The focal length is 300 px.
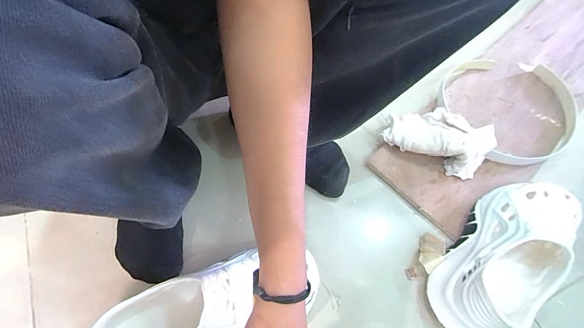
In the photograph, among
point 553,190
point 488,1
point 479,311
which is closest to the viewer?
point 488,1

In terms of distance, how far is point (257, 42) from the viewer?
0.210m

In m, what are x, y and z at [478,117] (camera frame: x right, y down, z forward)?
(0.334, -0.083, 0.569)

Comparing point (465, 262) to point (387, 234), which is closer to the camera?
point (465, 262)

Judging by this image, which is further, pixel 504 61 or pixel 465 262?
pixel 504 61

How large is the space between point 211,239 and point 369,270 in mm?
230

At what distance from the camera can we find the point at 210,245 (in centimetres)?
42.9

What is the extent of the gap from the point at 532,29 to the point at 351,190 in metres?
0.603

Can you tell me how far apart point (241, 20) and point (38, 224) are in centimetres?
43.0

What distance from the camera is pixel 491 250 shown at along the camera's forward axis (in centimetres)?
40.1

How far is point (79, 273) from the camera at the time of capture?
15.43 inches

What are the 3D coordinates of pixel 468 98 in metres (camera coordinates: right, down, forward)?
(0.330, -0.122, 0.595)

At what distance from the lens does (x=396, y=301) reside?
41.6cm

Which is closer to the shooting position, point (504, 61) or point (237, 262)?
point (237, 262)

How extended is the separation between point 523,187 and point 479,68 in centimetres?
28.8

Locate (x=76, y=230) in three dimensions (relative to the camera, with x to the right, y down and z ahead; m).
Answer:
(-0.308, 0.095, 0.416)

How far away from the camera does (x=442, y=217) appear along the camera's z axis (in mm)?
472

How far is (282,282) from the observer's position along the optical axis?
20.4cm

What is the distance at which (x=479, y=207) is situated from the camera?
0.459 m

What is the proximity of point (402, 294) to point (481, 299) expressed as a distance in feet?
0.321

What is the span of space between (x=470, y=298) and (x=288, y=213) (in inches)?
11.36

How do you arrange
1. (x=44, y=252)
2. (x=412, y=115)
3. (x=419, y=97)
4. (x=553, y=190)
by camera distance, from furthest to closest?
(x=419, y=97), (x=412, y=115), (x=553, y=190), (x=44, y=252)

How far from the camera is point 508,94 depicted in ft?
2.036
